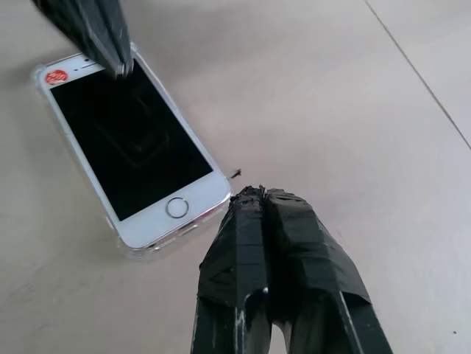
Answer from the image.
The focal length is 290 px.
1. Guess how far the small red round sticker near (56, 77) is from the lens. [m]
About 0.161 metres.
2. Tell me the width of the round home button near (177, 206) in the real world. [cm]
About 1.1 centimetres.
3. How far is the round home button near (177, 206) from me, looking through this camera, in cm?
About 14.4 centimetres.
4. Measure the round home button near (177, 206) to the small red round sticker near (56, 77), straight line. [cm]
About 10.2 centimetres.
